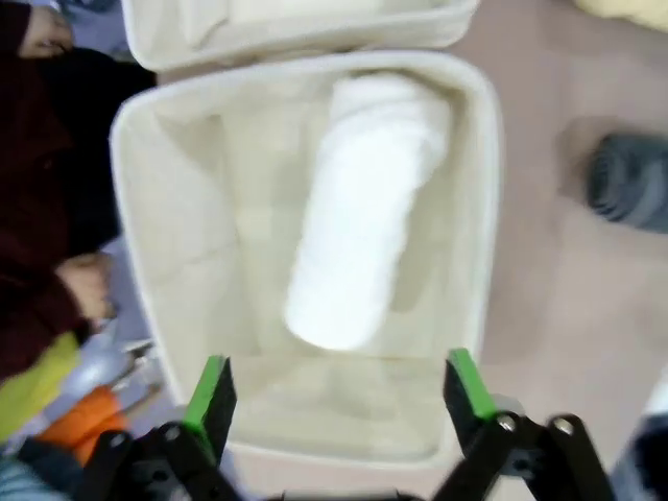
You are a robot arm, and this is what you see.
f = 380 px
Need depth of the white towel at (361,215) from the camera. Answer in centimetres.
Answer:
approximately 24.5 cm
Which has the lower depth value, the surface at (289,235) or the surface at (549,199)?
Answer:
the surface at (549,199)
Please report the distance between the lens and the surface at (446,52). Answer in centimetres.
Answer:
approximately 26.0 cm
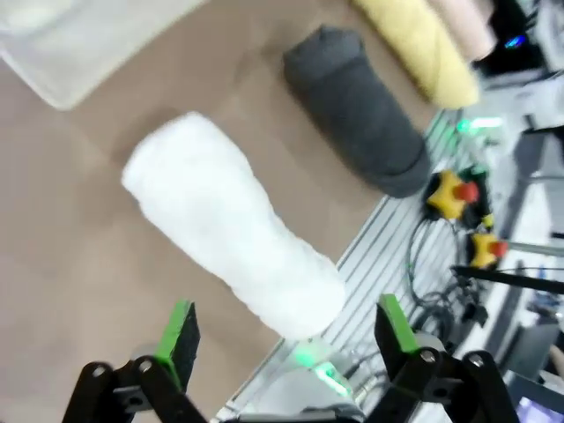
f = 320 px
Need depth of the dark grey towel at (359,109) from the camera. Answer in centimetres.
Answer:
approximately 28.5 cm
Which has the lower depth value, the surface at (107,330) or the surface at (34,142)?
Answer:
the surface at (34,142)
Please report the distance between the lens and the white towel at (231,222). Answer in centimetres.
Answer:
approximately 22.6 cm
